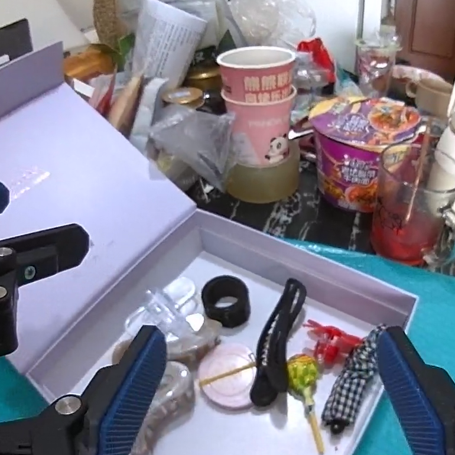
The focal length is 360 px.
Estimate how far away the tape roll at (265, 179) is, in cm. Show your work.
Actual size ≈ 9.7 cm
Opposite edges: (228, 194), (299, 167)
Size in the image = √((299 − 228)² + (194 − 167)²) = 76 px
Depth = focal length × actual size / size in the image = 360 × 9.7 / 76 = 45.9 cm
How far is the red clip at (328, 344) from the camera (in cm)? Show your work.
Actual size ≈ 3.1 cm
Opposite edges: (321, 364), (336, 327)
Size in the image = √((336 − 321)² + (364 − 327)²) = 40 px
Depth = focal length × actual size / size in the image = 360 × 3.1 / 40 = 27.9 cm
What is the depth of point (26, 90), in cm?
30.0
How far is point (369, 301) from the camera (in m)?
0.295
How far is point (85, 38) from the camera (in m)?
0.478
